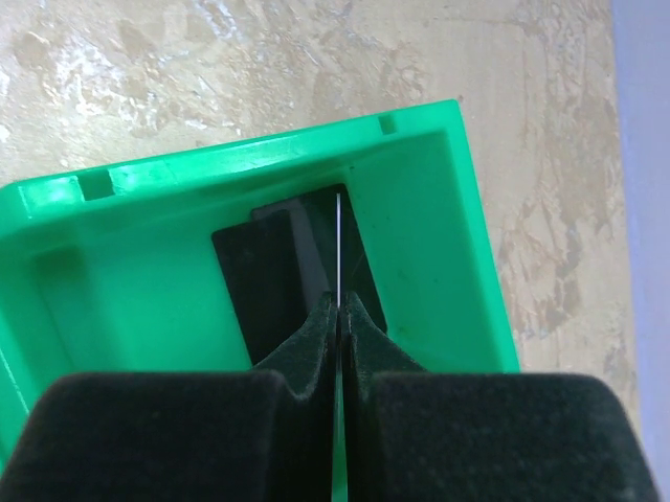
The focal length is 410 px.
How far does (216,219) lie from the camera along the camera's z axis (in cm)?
18.4

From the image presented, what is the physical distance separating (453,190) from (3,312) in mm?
149

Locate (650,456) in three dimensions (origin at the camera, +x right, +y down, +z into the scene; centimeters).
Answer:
(27.4, 17.8, 36.1)

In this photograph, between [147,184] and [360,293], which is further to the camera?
[360,293]

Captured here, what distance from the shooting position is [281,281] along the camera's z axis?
196 millimetres

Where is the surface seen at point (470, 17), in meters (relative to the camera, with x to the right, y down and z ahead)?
(0.084, -0.157, 0.266)

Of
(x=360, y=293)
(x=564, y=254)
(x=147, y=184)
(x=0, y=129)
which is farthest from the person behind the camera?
(x=564, y=254)

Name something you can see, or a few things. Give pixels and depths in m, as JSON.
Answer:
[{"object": "green bin", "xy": [439, 188], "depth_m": 0.160}]

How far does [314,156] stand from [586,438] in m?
0.11

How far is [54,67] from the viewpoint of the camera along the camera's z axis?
0.16 m

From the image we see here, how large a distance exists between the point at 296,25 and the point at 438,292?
0.15m

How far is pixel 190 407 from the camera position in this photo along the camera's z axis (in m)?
0.03

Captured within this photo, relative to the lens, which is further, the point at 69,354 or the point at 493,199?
the point at 493,199

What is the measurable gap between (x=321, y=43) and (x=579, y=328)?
279 millimetres

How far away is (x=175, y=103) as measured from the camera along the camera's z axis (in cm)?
18.0

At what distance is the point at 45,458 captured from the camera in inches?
1.20

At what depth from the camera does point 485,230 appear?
0.518ft

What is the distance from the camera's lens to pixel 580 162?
0.32 m
